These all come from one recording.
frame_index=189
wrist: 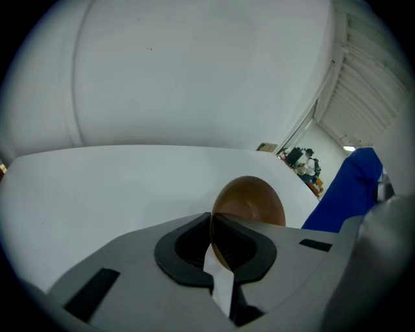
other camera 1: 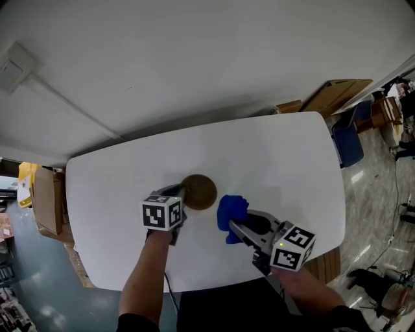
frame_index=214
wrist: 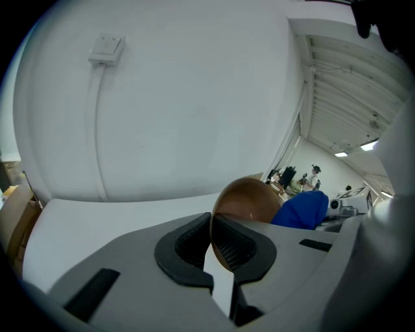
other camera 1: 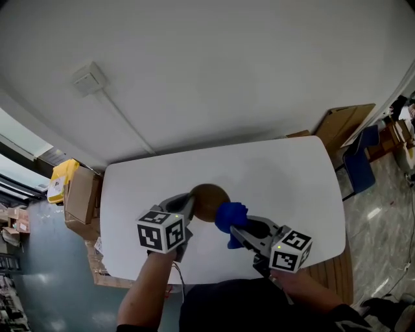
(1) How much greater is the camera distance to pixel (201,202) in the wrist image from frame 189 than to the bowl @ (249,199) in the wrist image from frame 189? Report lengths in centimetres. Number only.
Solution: 2.8
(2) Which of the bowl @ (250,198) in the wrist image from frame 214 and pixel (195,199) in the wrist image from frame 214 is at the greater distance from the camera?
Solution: pixel (195,199) in the wrist image from frame 214
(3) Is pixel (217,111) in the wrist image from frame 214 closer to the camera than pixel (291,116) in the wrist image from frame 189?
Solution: Yes.
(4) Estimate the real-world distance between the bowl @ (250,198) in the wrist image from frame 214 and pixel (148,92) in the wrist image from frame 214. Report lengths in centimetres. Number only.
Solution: 39.6
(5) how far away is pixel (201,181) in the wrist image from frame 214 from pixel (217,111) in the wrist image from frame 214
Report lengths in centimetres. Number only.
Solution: 42.2
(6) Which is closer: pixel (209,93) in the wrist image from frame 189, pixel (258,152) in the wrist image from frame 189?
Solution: pixel (209,93) in the wrist image from frame 189
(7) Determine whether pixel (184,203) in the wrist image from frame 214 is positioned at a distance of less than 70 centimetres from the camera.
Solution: Yes.
